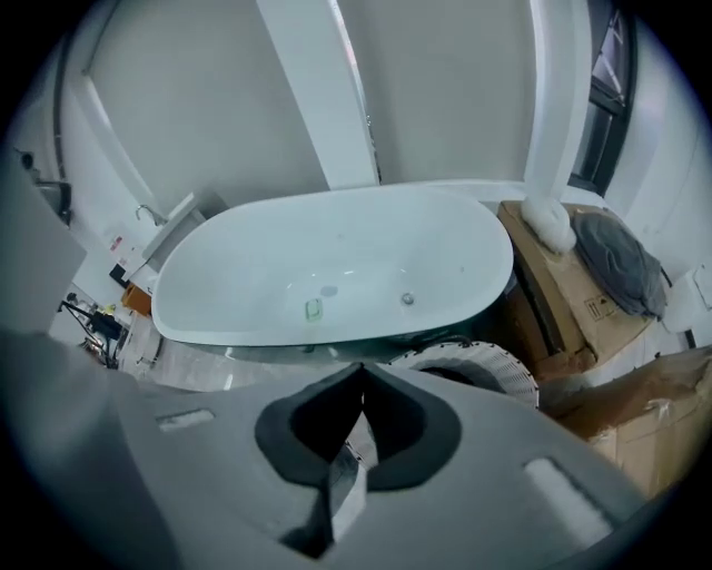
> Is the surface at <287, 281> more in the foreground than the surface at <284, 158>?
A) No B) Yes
A) No
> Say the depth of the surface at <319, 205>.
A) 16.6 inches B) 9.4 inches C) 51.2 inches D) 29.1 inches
D) 29.1 inches
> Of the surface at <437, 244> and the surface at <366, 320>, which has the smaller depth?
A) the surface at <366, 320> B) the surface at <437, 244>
B) the surface at <437, 244>
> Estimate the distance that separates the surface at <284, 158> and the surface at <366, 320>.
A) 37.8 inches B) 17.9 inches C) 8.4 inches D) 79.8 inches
A) 37.8 inches
